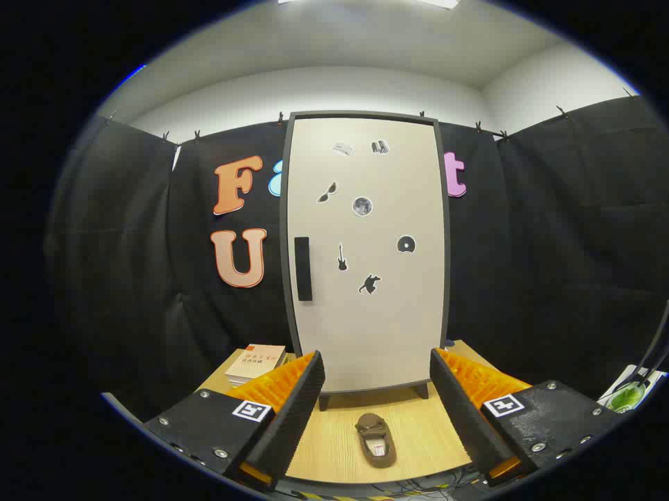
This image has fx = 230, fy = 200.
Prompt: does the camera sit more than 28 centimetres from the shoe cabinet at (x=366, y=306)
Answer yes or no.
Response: yes

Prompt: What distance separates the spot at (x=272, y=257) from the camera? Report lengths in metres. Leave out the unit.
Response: 1.009

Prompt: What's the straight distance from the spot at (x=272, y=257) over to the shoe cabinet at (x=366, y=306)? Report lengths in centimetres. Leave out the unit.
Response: 68.7

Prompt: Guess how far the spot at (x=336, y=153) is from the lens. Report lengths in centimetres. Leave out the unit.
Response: 41.1

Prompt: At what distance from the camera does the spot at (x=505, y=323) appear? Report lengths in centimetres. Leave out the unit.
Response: 92.6

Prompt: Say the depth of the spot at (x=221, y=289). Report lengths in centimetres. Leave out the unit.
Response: 103.8

